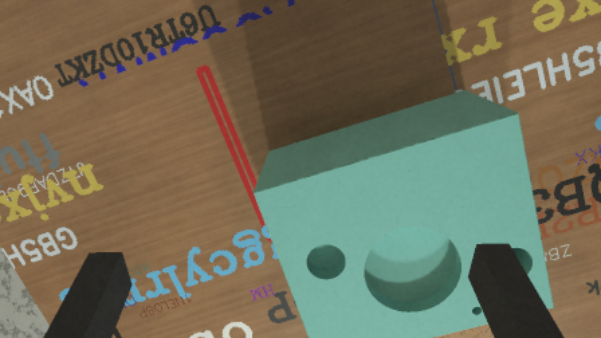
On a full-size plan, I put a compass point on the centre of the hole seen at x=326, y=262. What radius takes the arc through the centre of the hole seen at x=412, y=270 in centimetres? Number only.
4.5

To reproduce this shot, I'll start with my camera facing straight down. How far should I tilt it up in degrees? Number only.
17

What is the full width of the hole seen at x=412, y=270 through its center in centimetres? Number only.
5.0

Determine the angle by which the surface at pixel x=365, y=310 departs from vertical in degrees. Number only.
90

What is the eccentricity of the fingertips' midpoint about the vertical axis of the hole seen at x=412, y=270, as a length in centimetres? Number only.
8.1

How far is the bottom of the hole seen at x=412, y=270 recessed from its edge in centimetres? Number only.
1.0

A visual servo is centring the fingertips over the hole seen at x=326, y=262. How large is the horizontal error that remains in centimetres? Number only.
5.7

